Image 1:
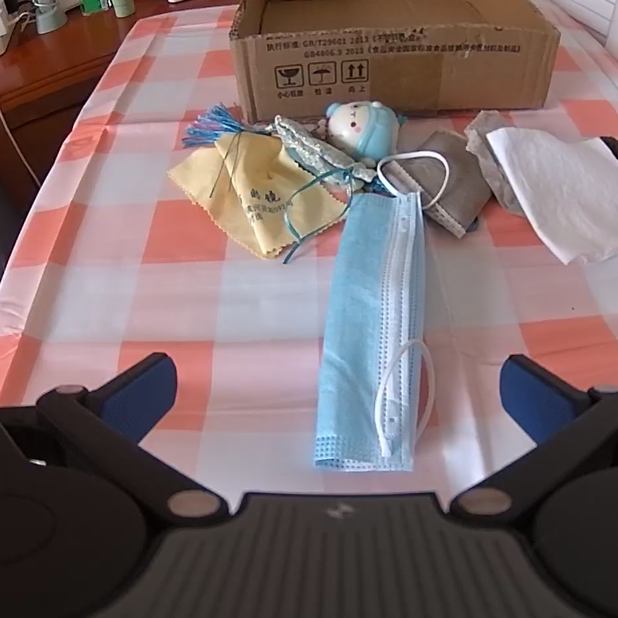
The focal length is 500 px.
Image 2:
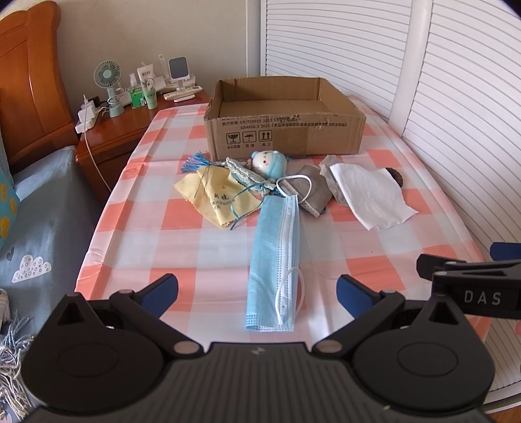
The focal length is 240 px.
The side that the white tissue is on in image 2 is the right.
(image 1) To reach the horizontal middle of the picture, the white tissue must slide left.
